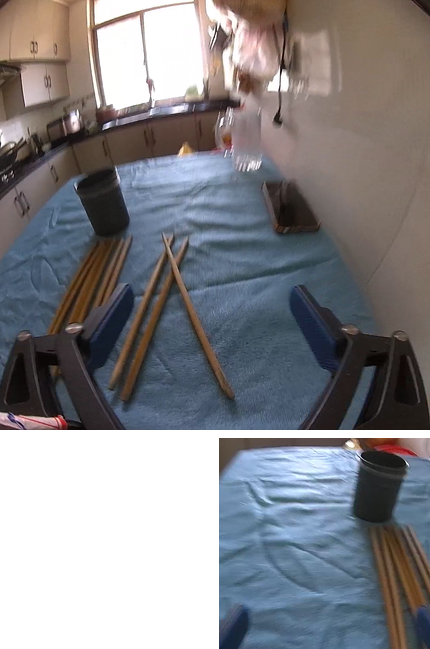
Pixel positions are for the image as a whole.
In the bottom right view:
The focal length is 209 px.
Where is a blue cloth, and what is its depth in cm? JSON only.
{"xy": [267, 558], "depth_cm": 26.8}
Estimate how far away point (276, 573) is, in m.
0.251
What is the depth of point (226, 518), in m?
0.323
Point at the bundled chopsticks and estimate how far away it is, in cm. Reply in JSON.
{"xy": [406, 592], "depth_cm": 23.9}
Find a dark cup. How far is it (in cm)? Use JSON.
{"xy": [379, 487], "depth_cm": 29.6}
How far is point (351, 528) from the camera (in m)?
0.324
